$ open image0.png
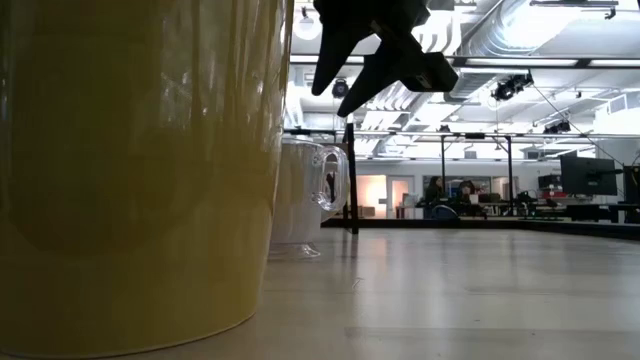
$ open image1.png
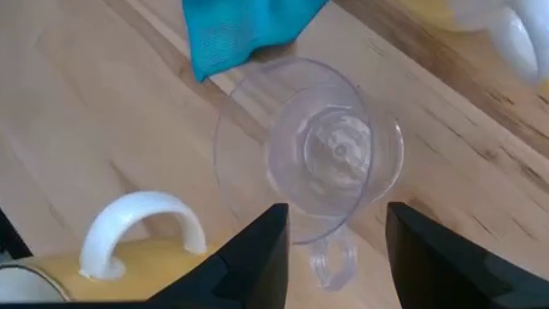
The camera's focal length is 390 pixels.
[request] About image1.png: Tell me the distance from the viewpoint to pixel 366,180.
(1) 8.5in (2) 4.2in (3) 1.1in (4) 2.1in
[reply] (1)
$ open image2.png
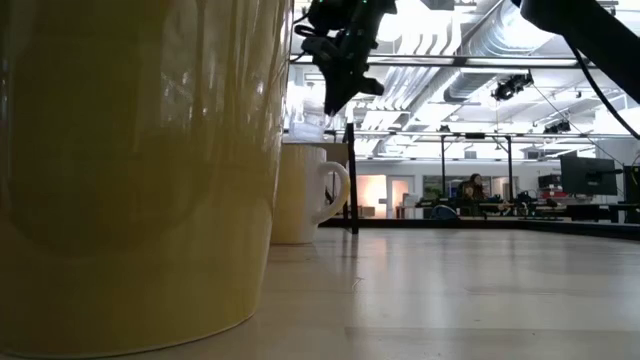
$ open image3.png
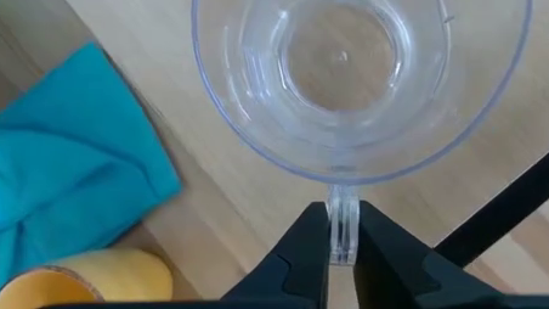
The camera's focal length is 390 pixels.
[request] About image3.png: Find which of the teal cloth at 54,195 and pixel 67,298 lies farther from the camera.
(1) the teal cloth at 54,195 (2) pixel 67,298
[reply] (1)
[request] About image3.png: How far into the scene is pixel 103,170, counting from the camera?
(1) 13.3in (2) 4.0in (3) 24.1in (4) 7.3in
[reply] (1)
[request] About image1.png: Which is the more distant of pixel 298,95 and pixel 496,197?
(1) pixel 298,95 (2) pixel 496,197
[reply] (1)
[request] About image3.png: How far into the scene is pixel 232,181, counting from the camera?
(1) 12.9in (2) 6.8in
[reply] (1)
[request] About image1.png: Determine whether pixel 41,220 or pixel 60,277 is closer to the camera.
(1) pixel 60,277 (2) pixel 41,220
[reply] (1)
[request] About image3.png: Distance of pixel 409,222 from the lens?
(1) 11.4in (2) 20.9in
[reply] (1)
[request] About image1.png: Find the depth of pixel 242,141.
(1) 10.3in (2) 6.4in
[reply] (1)
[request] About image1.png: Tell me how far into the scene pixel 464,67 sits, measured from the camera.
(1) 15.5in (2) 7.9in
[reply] (2)
